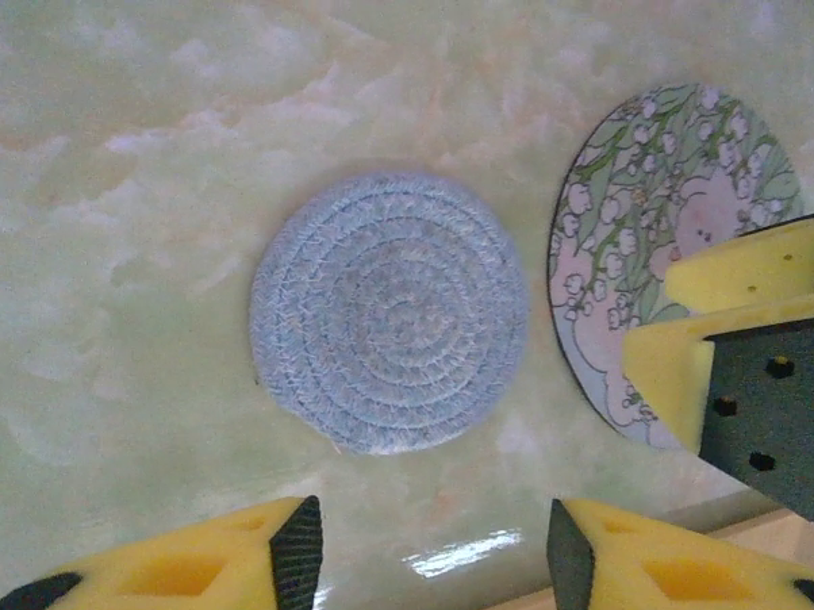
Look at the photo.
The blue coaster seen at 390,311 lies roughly 0.105 m from the fingertips.
